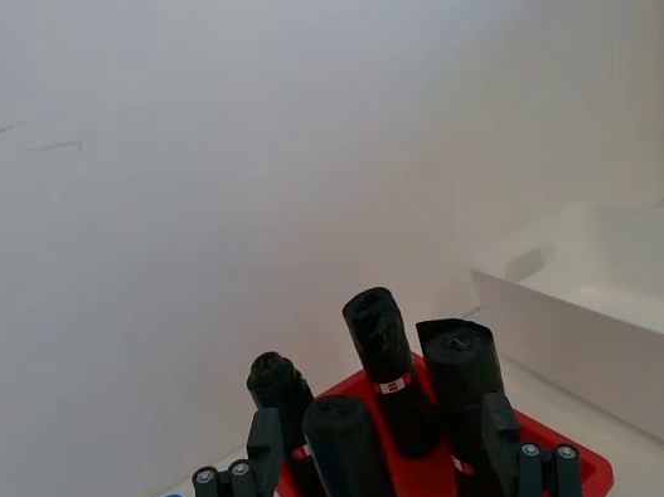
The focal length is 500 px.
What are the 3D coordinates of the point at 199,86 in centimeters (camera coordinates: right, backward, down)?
(-12.2, -46.7, -15.0)

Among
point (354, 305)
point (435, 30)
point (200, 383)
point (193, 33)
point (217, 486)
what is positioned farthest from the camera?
point (435, 30)

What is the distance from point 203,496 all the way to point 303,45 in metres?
0.448

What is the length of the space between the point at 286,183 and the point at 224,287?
0.123 metres

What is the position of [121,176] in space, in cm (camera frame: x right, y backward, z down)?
(-18.6, -45.1, -6.4)

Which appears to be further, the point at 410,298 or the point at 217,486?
the point at 410,298

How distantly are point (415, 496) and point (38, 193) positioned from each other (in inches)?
15.93

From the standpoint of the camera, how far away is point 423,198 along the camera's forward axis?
593 mm

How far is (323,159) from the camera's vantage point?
530mm

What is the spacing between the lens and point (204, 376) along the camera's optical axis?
51.1 cm

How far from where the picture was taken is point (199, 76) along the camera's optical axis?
1.527 feet

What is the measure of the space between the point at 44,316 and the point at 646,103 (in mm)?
850

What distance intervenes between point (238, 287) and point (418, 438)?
8.99 inches

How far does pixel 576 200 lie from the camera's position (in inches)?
28.01

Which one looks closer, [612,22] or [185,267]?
[185,267]

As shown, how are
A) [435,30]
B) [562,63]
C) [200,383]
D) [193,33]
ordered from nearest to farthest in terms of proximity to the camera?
[193,33], [200,383], [435,30], [562,63]

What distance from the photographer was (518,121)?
639 millimetres

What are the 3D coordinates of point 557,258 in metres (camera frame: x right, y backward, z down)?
(0.273, -0.586, 0.012)

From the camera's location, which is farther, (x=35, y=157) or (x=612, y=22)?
(x=612, y=22)

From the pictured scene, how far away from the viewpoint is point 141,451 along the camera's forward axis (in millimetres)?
494

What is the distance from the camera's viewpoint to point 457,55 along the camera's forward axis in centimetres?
58.3

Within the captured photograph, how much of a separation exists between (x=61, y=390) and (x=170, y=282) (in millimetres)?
133

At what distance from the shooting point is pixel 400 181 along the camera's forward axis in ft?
1.888
